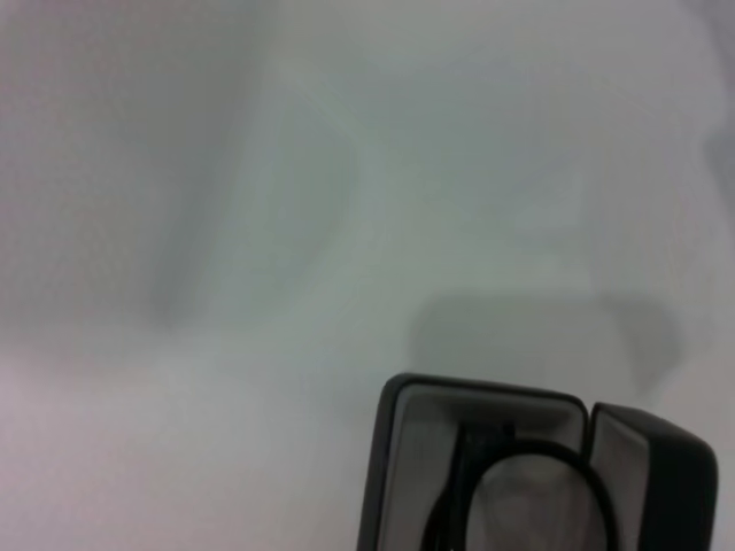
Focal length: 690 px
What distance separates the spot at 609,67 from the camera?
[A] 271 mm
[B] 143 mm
[A]
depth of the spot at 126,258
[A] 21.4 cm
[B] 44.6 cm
[A]
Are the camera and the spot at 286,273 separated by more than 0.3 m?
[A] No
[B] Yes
[A]
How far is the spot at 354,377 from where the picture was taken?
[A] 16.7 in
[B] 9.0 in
[B]
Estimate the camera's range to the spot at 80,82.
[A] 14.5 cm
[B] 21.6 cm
[B]
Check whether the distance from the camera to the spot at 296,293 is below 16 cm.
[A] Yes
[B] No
[B]
